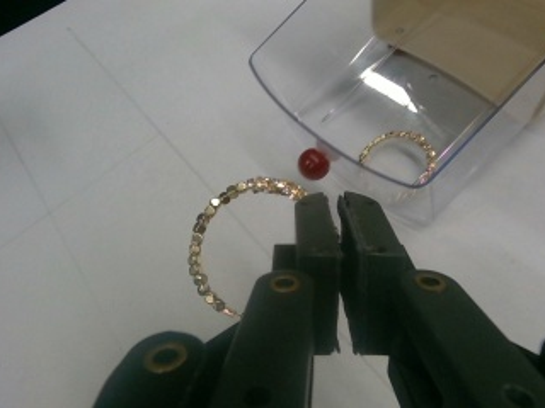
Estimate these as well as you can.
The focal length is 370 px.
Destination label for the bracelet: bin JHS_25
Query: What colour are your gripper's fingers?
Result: My gripper's fingers are black.
Query: how far away is the red knob at <310, 160> from the spot at <341, 359>
Result: 9.9 cm.
Query: Which has the lower depth value, the spot at <341, 359> or the spot at <256, 213>?
Result: The spot at <341, 359>.
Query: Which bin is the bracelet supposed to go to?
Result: Bin JHS_25.
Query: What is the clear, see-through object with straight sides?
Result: A plastic container.
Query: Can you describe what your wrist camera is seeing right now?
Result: My black gripper fingers reach in over a white surface with a beaded, gold-coloured bracelet lying near them. Close by are a small round ball and a clear plastic container, with another gold-coloured ring shape visible at the container.
